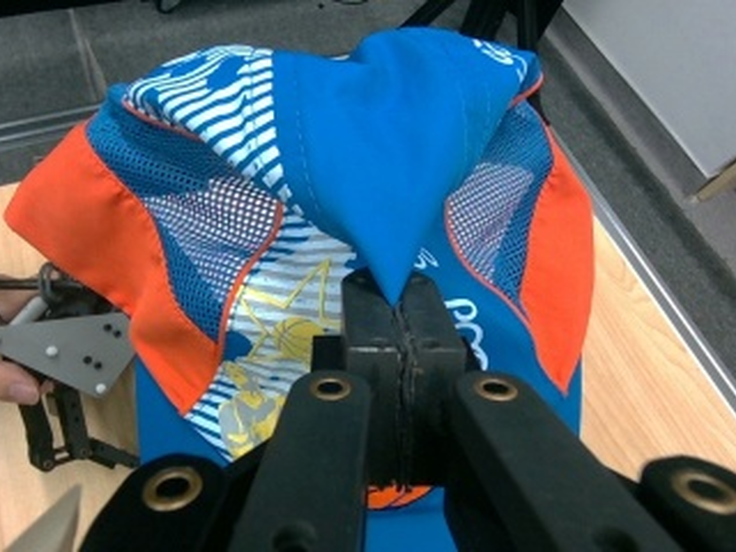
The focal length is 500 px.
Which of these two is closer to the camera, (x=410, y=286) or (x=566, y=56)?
(x=410, y=286)

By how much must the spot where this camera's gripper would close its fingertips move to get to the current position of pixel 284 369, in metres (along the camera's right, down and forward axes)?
(-0.025, 0.018, 0.018)

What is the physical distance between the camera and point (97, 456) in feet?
1.084

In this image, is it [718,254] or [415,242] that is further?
[718,254]

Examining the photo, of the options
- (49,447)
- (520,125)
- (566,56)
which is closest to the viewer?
(520,125)

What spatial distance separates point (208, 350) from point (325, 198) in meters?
0.062

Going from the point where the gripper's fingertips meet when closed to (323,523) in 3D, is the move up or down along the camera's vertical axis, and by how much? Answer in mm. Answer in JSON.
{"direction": "down", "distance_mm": 17}

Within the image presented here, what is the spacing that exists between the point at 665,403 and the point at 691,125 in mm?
1172

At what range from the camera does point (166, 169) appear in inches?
4.87

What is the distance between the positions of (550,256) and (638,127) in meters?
1.558

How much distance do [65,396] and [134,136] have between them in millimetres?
264

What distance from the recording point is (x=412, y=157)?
0.351ft

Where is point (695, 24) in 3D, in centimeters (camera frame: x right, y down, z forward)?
(79.8, -61.6, 125.6)

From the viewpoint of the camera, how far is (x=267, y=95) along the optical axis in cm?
10.6

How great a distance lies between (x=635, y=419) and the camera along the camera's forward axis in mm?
451

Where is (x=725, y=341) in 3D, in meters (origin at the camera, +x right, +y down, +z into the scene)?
(0.850, 0.156, 1.230)

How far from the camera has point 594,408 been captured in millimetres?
449

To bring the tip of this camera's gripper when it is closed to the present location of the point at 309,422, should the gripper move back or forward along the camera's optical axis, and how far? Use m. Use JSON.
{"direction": "back", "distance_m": 0.049}

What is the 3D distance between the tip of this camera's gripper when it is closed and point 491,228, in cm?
4.7

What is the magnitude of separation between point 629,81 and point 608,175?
29.2 cm

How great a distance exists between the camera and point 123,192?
0.132 m

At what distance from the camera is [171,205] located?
0.423ft

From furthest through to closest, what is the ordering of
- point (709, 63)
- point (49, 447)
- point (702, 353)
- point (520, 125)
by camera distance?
point (709, 63), point (702, 353), point (49, 447), point (520, 125)

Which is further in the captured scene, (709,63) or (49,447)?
(709,63)

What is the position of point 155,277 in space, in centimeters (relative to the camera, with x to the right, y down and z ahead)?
(-6.0, 0.0, 13.8)

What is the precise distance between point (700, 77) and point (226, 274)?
153.0 cm

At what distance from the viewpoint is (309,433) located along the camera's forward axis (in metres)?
0.061
